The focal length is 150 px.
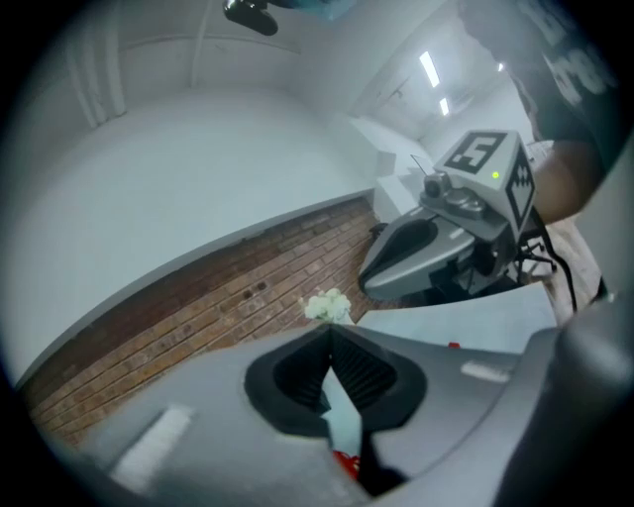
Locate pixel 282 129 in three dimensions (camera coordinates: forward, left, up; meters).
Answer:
(0.871, 0.276, 0.878)

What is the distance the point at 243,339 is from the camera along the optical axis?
0.519 metres

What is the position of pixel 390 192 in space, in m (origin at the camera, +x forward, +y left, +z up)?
(1.114, -0.566, 0.489)

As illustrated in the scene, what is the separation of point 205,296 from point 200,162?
24.21 inches

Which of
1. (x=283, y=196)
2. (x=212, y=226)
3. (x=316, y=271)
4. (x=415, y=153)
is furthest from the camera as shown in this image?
(x=415, y=153)

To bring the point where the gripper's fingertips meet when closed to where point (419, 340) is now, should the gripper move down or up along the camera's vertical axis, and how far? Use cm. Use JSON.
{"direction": "down", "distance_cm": 23.9}

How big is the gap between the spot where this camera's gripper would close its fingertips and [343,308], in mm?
353

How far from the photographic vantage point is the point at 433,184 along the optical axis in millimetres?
120

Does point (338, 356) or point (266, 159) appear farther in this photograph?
point (266, 159)

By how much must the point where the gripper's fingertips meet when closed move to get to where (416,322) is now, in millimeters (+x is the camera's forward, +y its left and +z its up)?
(378, -357, -218)

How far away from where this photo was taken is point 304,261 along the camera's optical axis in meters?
0.771

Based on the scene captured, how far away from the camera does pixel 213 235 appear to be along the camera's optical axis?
1.586 ft

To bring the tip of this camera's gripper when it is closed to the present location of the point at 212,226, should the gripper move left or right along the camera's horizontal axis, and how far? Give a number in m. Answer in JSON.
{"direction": "left", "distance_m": 0.421}

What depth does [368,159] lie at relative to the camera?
3.425 ft

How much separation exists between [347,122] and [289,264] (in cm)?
123.5

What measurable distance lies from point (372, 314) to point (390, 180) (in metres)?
1.126

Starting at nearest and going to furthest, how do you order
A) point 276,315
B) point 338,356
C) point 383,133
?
point 338,356, point 276,315, point 383,133

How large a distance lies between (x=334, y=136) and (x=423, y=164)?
60.81 inches

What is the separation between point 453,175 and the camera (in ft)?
0.339

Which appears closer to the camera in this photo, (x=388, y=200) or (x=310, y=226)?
(x=310, y=226)

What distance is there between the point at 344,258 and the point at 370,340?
2.718 ft

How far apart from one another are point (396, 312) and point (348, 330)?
676 millimetres

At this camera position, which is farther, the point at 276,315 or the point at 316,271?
the point at 316,271

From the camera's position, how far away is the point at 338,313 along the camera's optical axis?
434mm

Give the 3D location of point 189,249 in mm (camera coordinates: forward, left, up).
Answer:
(428, 465, 11)

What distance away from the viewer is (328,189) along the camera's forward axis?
84.8cm

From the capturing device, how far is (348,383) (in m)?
0.083
